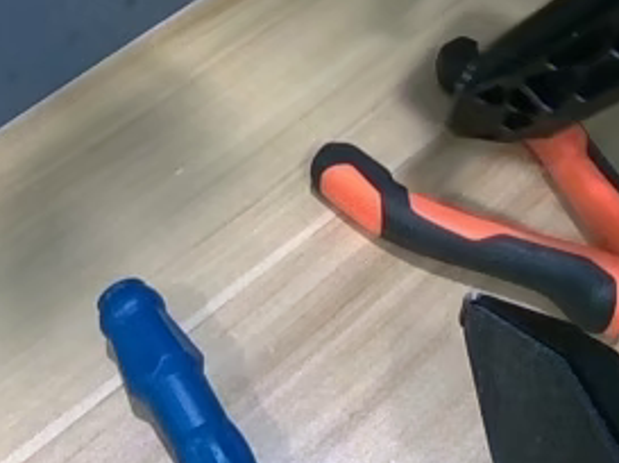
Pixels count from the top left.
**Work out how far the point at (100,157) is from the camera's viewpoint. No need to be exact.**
Depth: 29 centimetres.

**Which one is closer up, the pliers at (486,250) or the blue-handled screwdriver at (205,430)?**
It looks like the blue-handled screwdriver is nearer.

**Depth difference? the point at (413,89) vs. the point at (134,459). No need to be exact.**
Approximately 7 centimetres.

